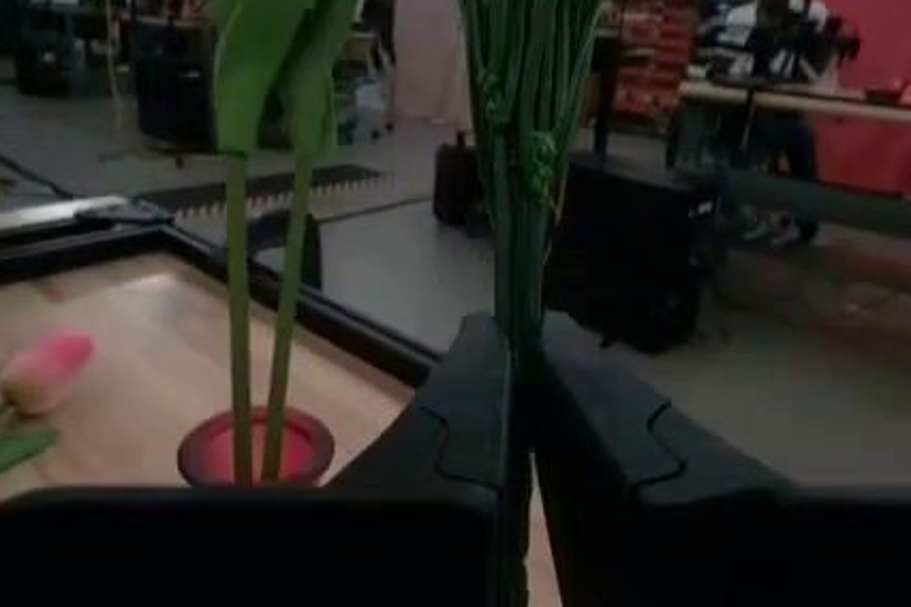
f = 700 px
Operator: To hold on to the pink bud for as long as possible while panning, which way should the camera go, left or right?
Robot: Left.
Operator: Pulling the pink bud toward the side edge of the photo it's closest to: left or right?
Robot: Left.
